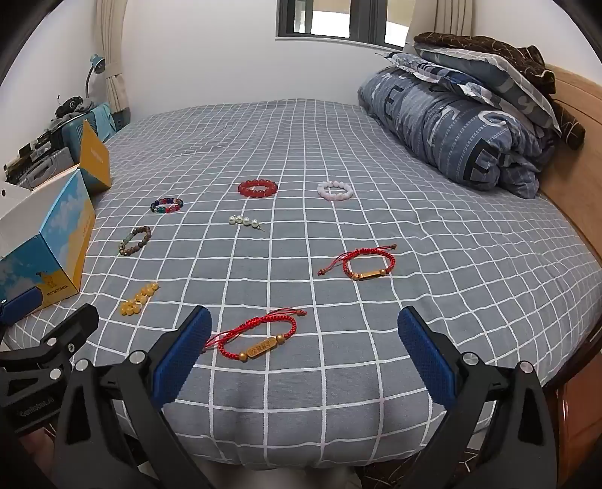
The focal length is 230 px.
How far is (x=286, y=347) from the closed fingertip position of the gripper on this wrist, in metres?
0.09

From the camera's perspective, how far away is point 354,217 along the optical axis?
1.204 ft

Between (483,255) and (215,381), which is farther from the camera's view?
(483,255)

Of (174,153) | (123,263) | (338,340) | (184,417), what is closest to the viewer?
(184,417)

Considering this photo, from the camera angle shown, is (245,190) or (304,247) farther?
(245,190)

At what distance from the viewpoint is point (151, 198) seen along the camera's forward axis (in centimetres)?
40.4

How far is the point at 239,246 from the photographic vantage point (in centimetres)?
30.2

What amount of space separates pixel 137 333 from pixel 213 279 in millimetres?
114

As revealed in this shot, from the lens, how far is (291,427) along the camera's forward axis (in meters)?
0.14

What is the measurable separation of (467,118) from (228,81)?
1153 mm

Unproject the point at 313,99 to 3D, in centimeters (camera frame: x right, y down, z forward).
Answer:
(3.4, -78.3, 107.2)

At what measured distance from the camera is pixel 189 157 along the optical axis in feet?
1.99

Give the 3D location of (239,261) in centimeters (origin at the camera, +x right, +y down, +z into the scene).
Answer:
(-8.5, 2.0, 28.3)

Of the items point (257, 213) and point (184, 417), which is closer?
point (184, 417)

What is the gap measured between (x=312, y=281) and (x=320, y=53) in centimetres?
122.5

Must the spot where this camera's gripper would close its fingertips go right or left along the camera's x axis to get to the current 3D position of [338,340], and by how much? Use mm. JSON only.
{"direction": "right", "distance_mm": 28}

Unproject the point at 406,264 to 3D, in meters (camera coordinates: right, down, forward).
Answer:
(0.133, 0.026, 0.290)

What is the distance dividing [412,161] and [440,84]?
28.5 cm

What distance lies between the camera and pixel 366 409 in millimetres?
153

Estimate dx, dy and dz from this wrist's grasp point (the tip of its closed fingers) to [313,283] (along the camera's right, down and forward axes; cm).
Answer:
(0.6, 0.7, 13.4)

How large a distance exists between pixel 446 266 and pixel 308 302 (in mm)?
204

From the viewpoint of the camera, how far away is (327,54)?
2.977 feet

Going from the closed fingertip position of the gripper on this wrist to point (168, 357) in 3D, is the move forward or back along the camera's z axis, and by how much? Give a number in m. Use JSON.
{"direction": "back", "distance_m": 0.064}

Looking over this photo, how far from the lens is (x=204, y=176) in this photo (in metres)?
0.49

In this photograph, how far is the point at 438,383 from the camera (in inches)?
2.48

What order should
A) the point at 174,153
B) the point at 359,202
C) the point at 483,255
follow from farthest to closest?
the point at 174,153
the point at 359,202
the point at 483,255

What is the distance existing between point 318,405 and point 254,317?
0.347 ft
